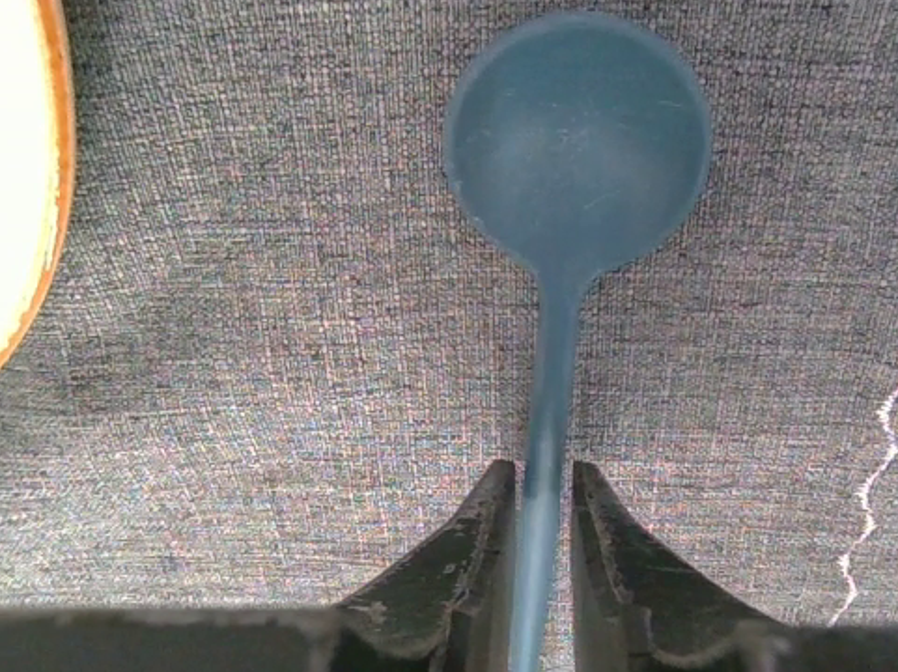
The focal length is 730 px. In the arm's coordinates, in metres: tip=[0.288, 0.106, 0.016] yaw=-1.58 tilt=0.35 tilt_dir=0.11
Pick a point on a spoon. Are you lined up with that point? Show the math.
Spoon: pixel (575, 120)
Where the gripper would land: (541, 474)
Gap right in the picture ≈ 0.005 m
Gap up in the picture ≈ 0.069 m
Picture right, in the arm's axes = (cos(yaw), sin(yaw)) = (cos(-1.58), sin(-1.58)) = (-0.009, -1.000)
Picture up, in the arm's axes = (-sin(yaw), cos(yaw)) = (1.000, -0.009)
Move = gap right · picture right + gap up · picture up = 0.005 · (-0.009, -1.000) + 0.069 · (1.000, -0.009) = (0.069, -0.006) m
New position = tip + move = (0.288, 0.106) + (0.069, -0.006) = (0.357, 0.100) m
Length of the move = √(0.069² + (-0.006)²) = 0.069 m
Lined up (within 0.02 m)? 0.069 ≥ 0.02, so no
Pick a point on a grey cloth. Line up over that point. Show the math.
Grey cloth: pixel (266, 381)
Where the gripper would land: (541, 474)
Gap right in the picture ≈ -0.056 m
Gap up in the picture ≈ 0.016 m
Picture right, in the arm's axes = (cos(yaw), sin(yaw)) = (cos(-1.58), sin(-1.58)) = (-0.009, -1.000)
Picture up, in the arm's axes = (-sin(yaw), cos(yaw)) = (1.000, -0.009)
Move = gap right · picture right + gap up · picture up = -0.056 · (-0.009, -1.000) + 0.016 · (1.000, -0.009) = (0.017, 0.056) m
New position = tip + move = (0.288, 0.106) + (0.017, 0.056) = (0.305, 0.162) m
Length of the move = √(0.017² + 0.056²) = 0.059 m
Lined up before the move (within 0.02 m)? 0.059 ≥ 0.02, so no
